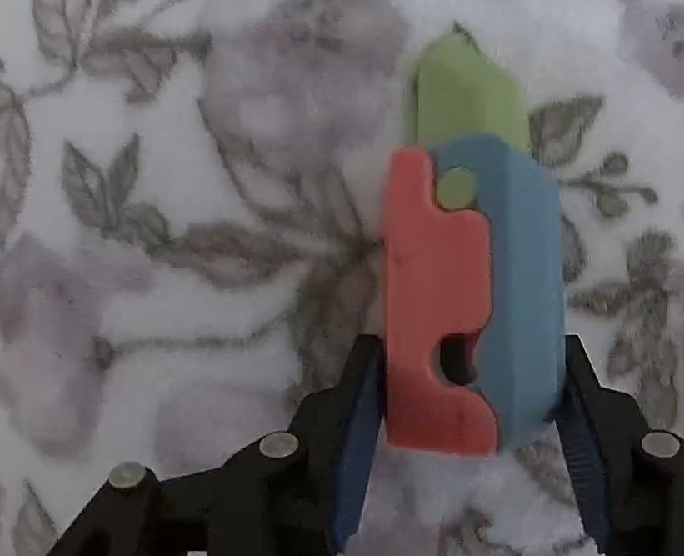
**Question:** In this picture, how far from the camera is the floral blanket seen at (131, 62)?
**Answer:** Approximately 14.1 cm.

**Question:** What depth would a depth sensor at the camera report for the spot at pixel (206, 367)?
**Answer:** I'd say 13.2 cm.

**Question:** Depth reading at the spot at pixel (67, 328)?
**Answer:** Roughly 13.5 cm.

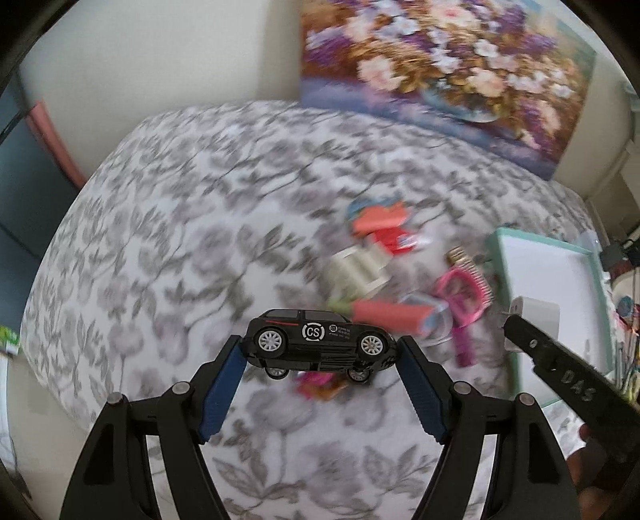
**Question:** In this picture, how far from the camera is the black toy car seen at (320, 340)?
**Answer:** Approximately 10.0 cm.

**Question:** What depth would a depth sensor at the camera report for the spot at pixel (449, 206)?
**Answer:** I'd say 30.2 cm.

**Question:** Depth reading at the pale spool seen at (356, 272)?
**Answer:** Roughly 23.0 cm.

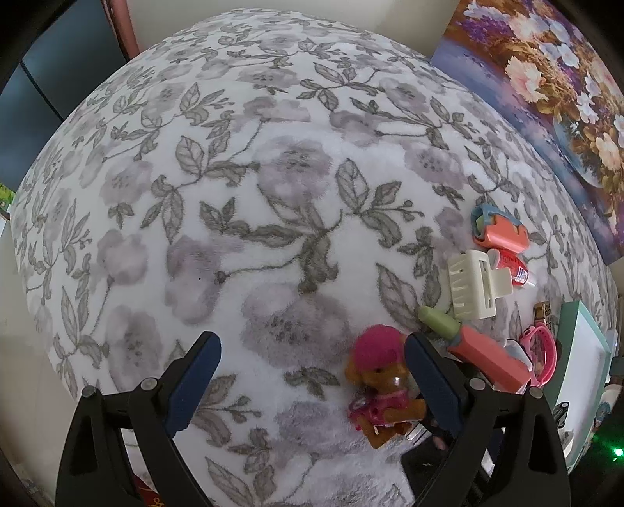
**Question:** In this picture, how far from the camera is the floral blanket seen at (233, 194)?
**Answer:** Approximately 17.2 cm.

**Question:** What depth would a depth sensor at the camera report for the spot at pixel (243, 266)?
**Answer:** I'd say 16.0 cm.

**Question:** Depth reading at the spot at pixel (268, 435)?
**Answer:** Roughly 13.5 cm.

